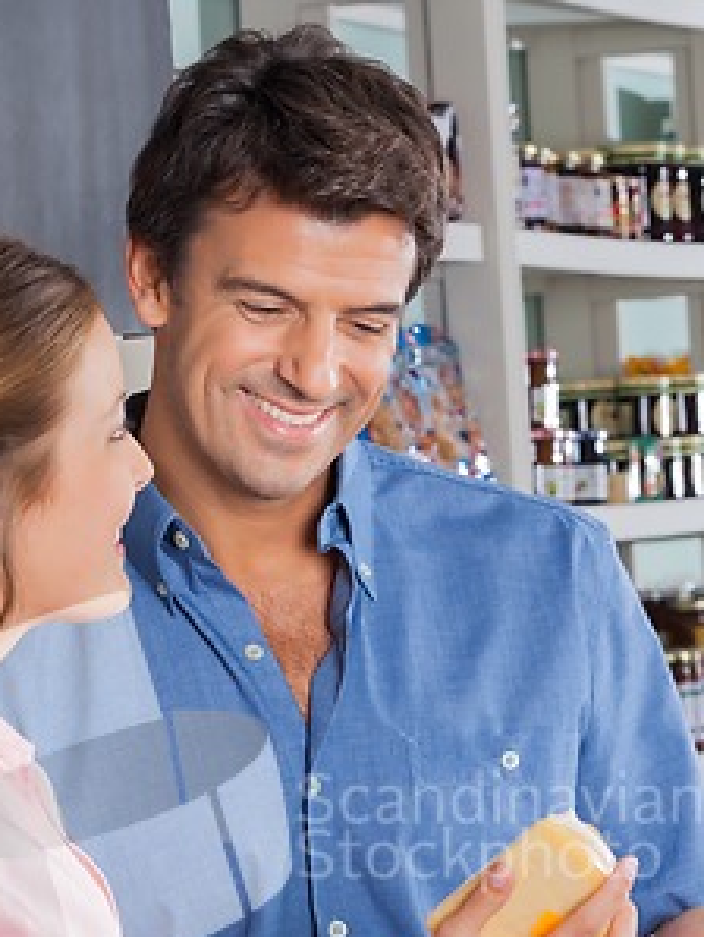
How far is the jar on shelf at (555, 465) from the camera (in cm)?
378.3
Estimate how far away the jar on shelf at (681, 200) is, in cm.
415.2
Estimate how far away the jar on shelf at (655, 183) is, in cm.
410.9
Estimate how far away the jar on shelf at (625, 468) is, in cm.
397.5
